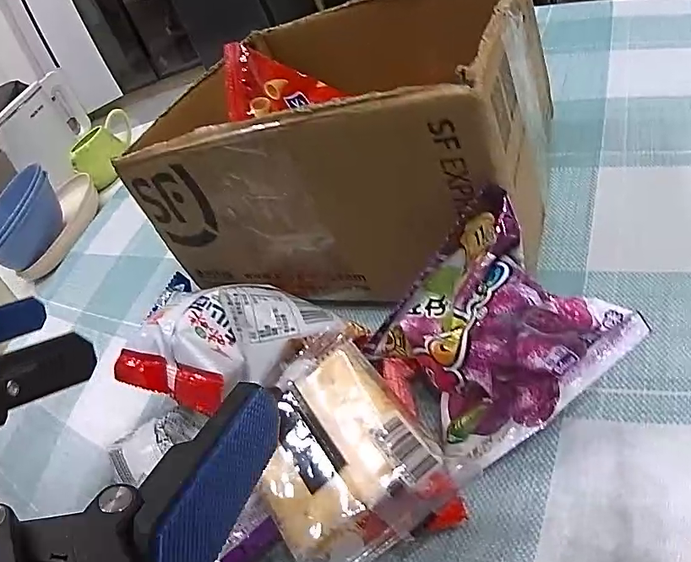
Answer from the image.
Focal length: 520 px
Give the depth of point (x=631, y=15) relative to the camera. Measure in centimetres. 43.0cm
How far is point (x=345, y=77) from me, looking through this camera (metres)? 0.403m
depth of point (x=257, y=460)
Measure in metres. 0.111m
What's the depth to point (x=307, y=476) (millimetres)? 202mm
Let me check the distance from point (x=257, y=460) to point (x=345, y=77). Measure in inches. 14.0in
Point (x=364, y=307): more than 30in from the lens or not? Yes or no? no
